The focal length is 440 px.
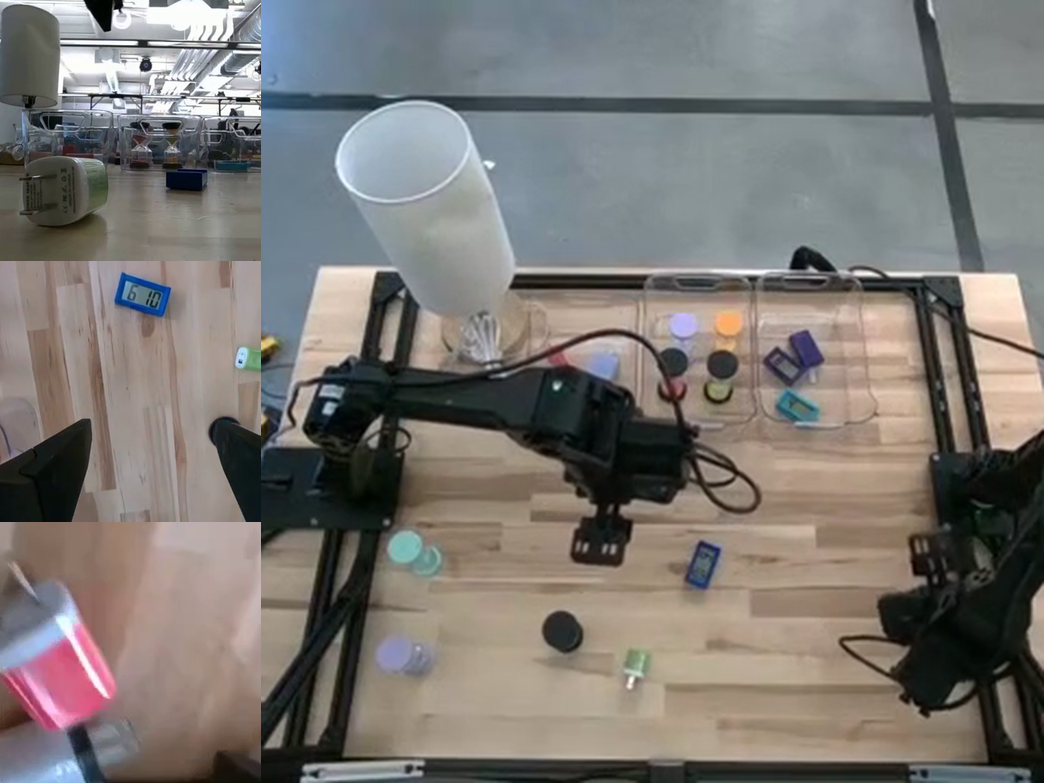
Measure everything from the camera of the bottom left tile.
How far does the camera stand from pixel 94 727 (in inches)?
6.63

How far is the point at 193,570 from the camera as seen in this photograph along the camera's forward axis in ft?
0.506

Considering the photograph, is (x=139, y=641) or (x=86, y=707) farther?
(x=139, y=641)

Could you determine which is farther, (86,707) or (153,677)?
(153,677)

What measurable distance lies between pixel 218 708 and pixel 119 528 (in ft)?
0.300

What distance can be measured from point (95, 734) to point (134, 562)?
6.2cm

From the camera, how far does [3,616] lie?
0.429ft

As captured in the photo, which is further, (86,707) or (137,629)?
(137,629)

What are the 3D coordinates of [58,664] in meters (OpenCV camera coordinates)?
(-0.020, 0.003, 0.121)

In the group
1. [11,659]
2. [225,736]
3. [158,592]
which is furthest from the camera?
[225,736]

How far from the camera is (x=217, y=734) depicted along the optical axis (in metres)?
0.198

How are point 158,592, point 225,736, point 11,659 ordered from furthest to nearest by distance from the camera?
point 225,736 → point 158,592 → point 11,659

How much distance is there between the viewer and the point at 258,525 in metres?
0.155

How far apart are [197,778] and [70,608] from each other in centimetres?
12.4

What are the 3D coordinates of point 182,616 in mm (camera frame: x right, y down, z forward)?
(18, -13, 162)

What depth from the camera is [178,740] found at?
7.57 inches

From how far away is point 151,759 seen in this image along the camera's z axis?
0.193m

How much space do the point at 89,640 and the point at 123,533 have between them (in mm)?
38

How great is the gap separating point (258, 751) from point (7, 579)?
141mm

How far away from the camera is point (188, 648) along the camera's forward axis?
0.170 metres

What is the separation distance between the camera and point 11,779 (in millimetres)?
136

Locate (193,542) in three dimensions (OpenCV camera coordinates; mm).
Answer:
(20, -35, 149)
